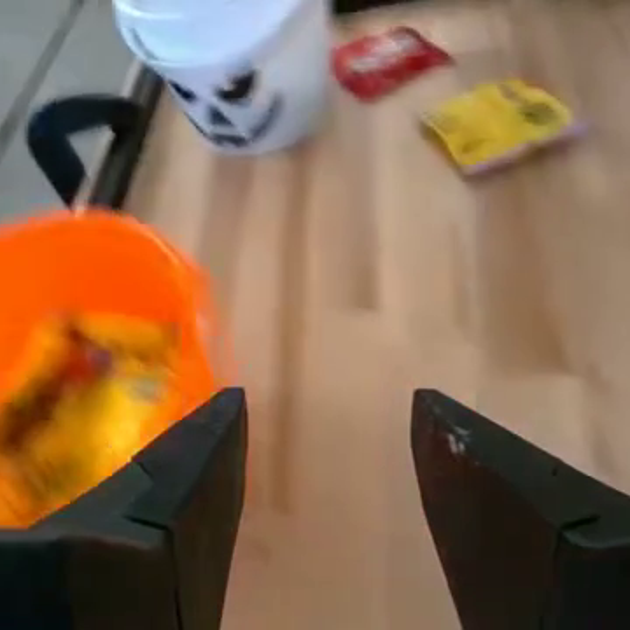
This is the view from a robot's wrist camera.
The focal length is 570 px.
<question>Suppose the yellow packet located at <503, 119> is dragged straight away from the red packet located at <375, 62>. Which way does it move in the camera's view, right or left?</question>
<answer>right</answer>
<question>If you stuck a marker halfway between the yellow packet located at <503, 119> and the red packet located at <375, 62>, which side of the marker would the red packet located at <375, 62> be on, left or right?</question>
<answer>left</answer>
